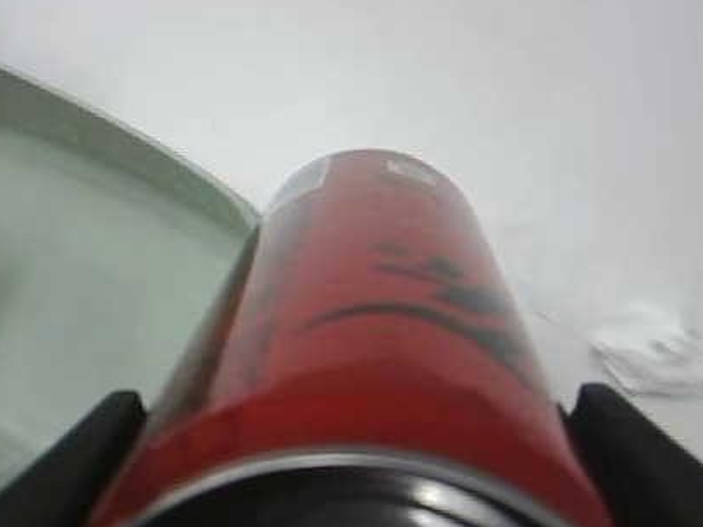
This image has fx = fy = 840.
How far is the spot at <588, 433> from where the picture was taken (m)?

About 0.105m.

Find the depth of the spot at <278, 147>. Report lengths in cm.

About 45.5cm.

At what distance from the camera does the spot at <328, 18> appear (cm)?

About 46.1cm.

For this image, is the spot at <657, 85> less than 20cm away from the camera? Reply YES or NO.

NO.

